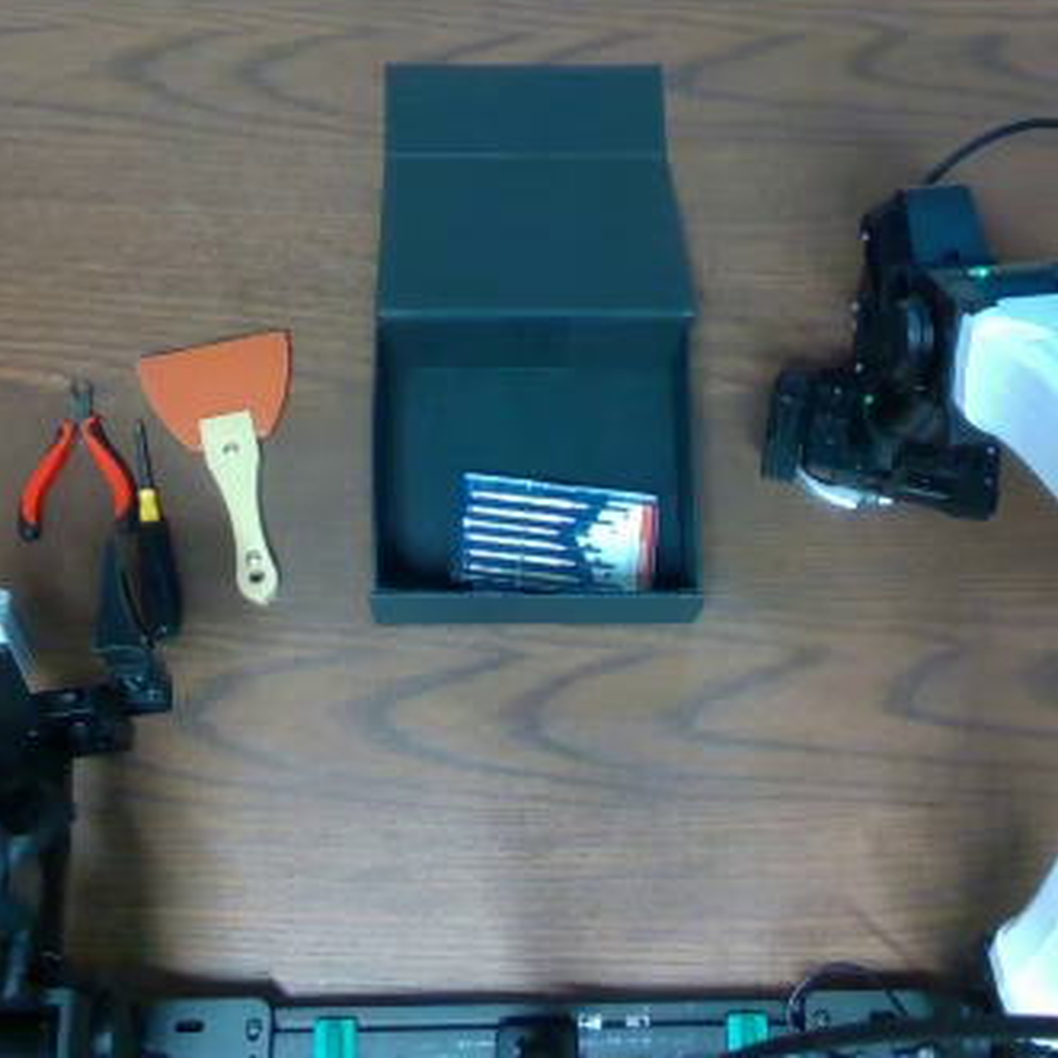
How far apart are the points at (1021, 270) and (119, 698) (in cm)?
48.7
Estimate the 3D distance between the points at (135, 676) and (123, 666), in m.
0.008
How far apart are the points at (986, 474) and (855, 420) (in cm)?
9.6
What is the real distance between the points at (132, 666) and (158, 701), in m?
0.04
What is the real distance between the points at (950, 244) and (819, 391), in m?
0.13
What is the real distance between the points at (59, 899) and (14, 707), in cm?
9.0
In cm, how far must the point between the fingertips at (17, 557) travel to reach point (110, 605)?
7.4
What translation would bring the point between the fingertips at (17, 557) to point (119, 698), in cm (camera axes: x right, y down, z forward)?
5.9, 6.9, -2.3
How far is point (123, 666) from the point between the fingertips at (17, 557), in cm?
9.3
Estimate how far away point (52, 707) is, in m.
0.68
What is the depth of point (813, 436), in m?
0.85
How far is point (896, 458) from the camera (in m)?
0.83
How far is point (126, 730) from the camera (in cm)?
72.7
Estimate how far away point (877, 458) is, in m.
0.84
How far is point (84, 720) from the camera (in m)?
0.69
